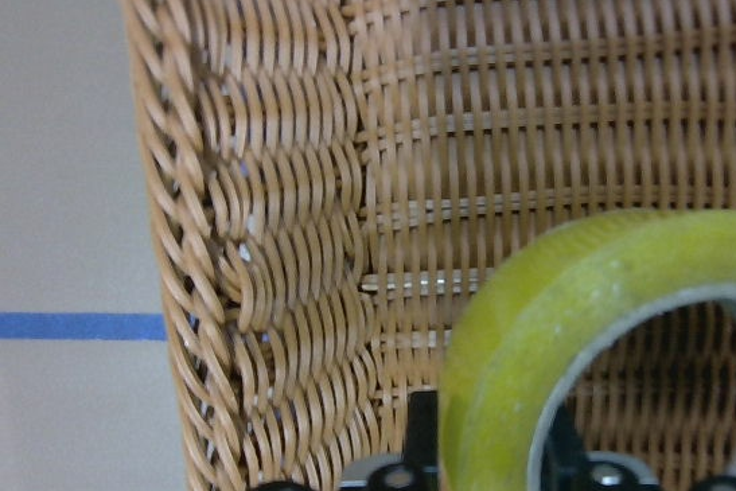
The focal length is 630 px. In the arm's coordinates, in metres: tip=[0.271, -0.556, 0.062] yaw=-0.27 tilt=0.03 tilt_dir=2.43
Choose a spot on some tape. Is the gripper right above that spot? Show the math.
Tape: pixel (606, 272)
Where the gripper would land: (486, 429)
Offset right in the image ≈ 0.024 m
Offset up in the image ≈ 0.044 m
Image right, in the arm's axes = (cos(yaw), sin(yaw)) = (cos(-0.27), sin(-0.27)) = (0.964, -0.267)
Image up, in the arm's axes = (-sin(yaw), cos(yaw)) = (0.267, 0.964)
Move = offset right · image right + offset up · image up = 0.024 · (0.964, -0.267) + 0.044 · (0.267, 0.964) = (0.035, 0.036) m
Target = tip + move = (0.271, -0.556) + (0.035, 0.036) = (0.306, -0.520) m
Distance to move = √(0.035² + 0.036²) = 0.050 m
Lined up (within 0.02 m)? 0.050 ≥ 0.02, so no
